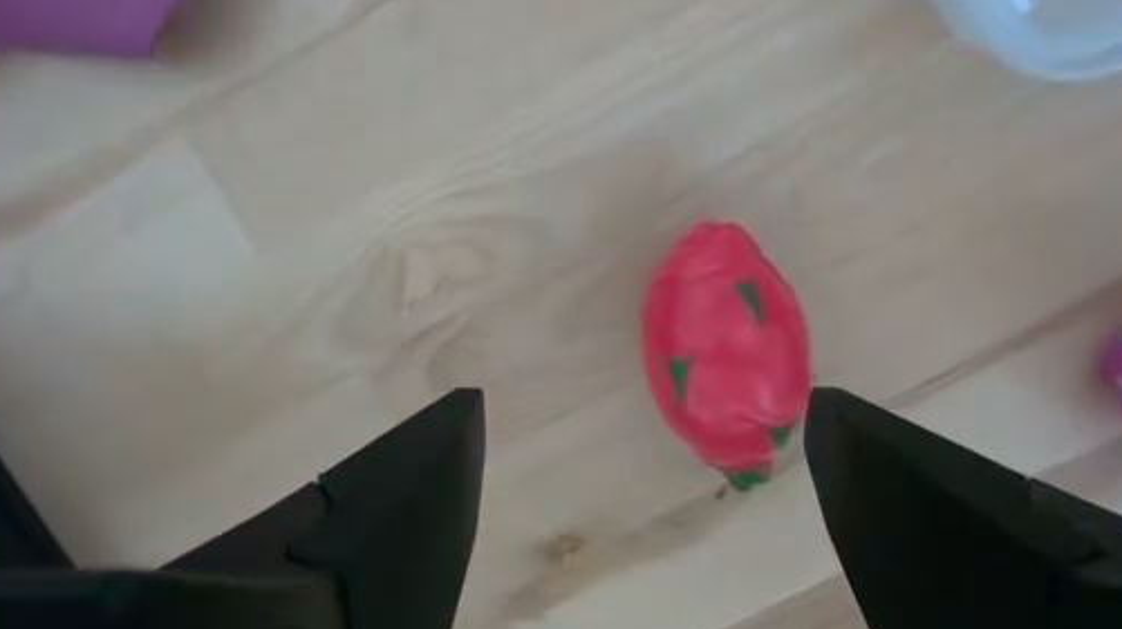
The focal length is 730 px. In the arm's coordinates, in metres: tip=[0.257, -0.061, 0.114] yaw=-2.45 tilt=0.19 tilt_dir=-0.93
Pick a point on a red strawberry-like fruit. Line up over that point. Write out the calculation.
Red strawberry-like fruit: at (726, 330)
Where the gripper would land: (616, 297)
Error right in the image ~ 0.026 m
Error up in the image ~ -0.001 m
Image right, in the arm's axes = (cos(yaw), sin(yaw)) = (cos(-2.45), sin(-2.45)) = (-0.770, -0.638)
Image up, in the arm's axes = (-sin(yaw), cos(yaw)) = (0.638, -0.770)
Move = error right * image right + error up * image up = 0.026 * (-0.770, -0.638) + (-0.001) * (0.638, -0.770) = (-0.021, -0.016) m
New position = tip + move = (0.257, -0.061) + (-0.021, -0.016) = (0.236, -0.077) m
Distance to move = sqrt((-0.021)**2 + (-0.016)**2) = 0.026 m
Lined up before the move (within 0.02 m)? 0.026 >= 0.02, so no
